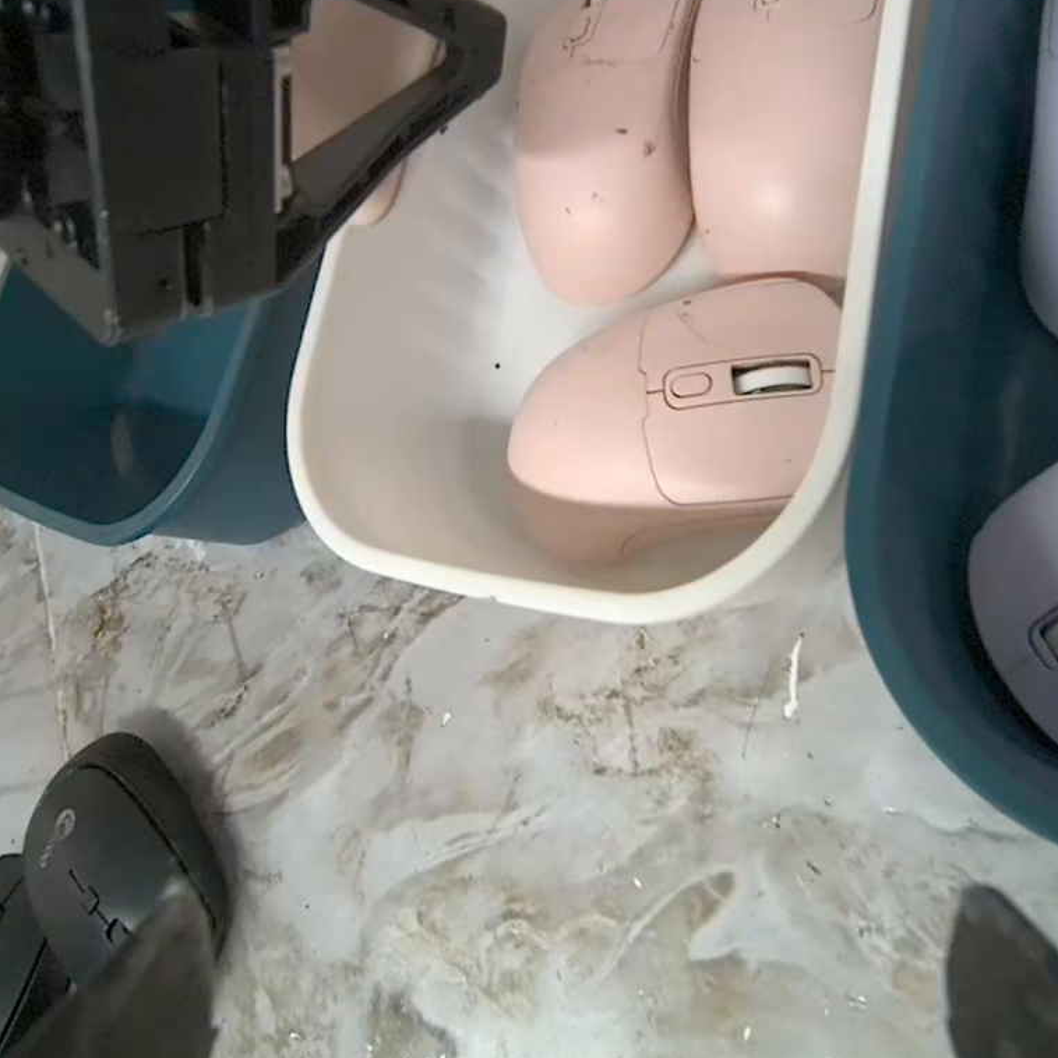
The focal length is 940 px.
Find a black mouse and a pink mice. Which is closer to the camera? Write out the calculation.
Black mouse: at (113, 836), depth ≈ 31.2 cm
Pink mice: at (670, 423), depth ≈ 23.4 cm
Depths: 23.4 < 31.2
Closer to the camera: pink mice
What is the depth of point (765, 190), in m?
0.25
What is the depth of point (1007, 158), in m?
0.22
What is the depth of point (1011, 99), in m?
0.22
